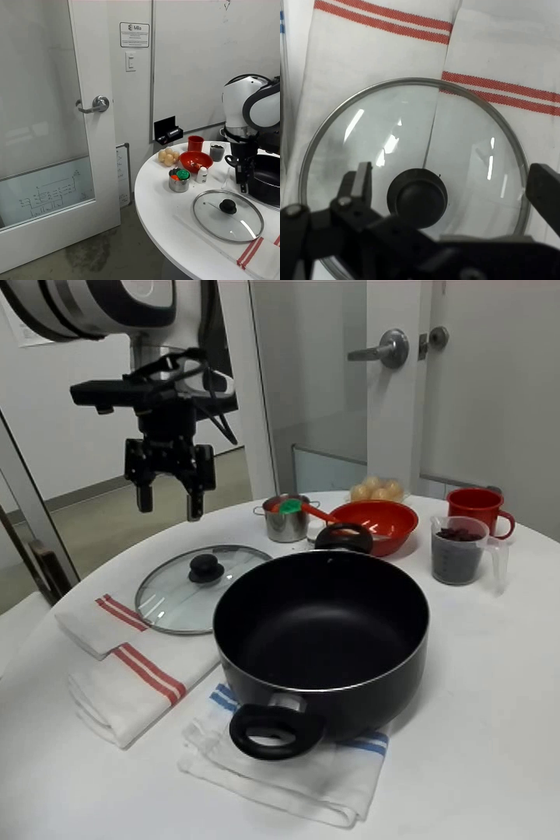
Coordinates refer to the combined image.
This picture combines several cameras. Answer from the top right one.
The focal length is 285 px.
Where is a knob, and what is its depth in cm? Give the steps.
Pixel: (419, 199)
Edges: (391, 182), (444, 212)
Apparent size = √((444 − 391)² + (212 − 182)²) = 61 px
Actual size ≈ 5.8 cm
Depth = focal length × actual size / apparent size = 285 × 5.8 / 61 = 27.1 cm
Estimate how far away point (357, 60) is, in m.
0.306
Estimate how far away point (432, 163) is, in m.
0.311
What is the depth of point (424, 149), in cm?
31.1
